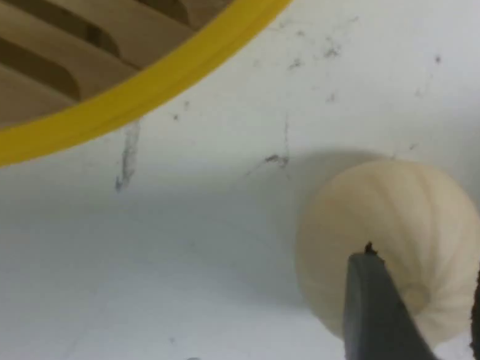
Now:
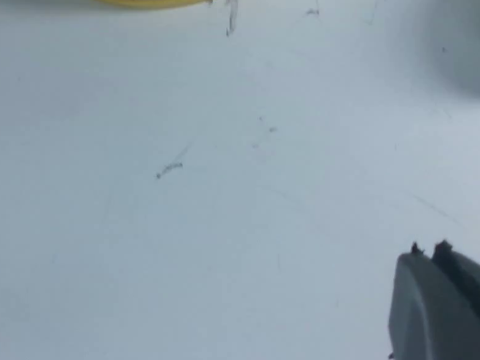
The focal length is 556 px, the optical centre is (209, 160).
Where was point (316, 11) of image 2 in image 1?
[287, 156]
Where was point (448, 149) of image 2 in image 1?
out of view
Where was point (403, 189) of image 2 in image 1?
out of view
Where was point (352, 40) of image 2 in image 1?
hidden
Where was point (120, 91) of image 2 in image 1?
out of view
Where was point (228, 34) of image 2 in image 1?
[123, 183]
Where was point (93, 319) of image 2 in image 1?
out of view
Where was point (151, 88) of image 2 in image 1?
out of view
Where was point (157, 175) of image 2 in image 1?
out of view
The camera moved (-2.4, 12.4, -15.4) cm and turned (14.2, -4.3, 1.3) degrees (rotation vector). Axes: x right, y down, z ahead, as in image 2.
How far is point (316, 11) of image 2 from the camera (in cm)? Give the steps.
Match in image 1: (287, 156)
Lens distortion: small
Corrected for the turn = (287, 156) rotated by (-14.2, 4.3, -1.3) degrees = (335, 295)
Disparity in y = 295 - 11 = 284 px
Pixels from centre = 295 - 160 = 135 px
Depth = (focal length * move down - pixels from centre * move ahead) / disparity = (556 * 12.4 - 135 * (-15.4)) / 284 = (6894.4 - (-2079)) / 284 = 8973.4 / 284 = 31.6 cm
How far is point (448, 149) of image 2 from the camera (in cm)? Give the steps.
Match in image 1: out of view, so can't triangulate
Depth ≈ 30.6 cm
